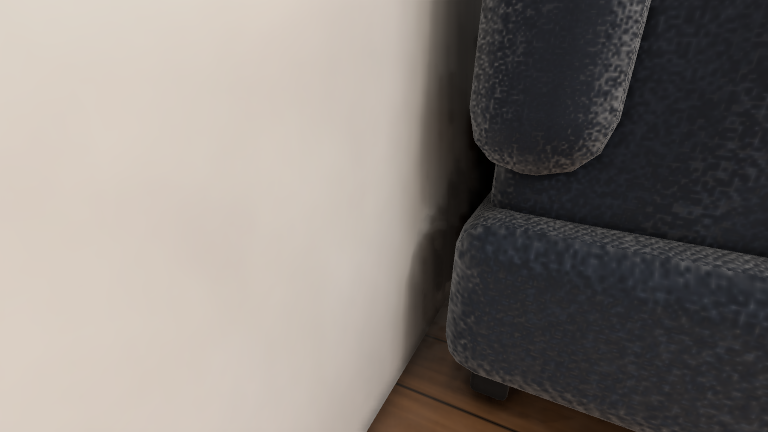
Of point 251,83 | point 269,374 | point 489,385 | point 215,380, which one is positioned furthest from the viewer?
point 489,385

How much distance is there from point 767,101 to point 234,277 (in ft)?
1.68

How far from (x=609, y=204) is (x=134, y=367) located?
0.49m

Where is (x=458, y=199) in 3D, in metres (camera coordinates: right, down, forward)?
(0.154, -0.034, 0.774)

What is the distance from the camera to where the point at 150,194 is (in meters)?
0.18

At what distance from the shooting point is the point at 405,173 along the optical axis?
1.569 ft

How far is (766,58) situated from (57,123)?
21.57 inches

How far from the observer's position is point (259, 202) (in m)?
0.25

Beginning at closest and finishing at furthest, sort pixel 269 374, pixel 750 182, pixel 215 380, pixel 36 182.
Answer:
1. pixel 36 182
2. pixel 215 380
3. pixel 269 374
4. pixel 750 182

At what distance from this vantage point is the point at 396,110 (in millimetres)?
417

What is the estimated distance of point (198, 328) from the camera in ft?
0.73

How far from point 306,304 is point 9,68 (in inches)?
9.59

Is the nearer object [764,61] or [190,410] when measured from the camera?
[190,410]

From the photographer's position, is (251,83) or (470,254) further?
(470,254)

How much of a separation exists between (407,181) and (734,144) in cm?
34.8

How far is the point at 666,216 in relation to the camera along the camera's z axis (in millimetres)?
434

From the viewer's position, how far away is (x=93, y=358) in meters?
0.17

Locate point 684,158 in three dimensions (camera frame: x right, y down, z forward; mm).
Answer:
(328, -63, 410)

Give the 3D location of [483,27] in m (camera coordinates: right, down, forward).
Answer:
(0.114, -0.216, 0.430)

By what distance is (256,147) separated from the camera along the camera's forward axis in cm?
23.8

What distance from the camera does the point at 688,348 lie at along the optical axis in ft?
1.32

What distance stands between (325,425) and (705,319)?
1.361ft

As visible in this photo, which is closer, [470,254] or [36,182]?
[36,182]
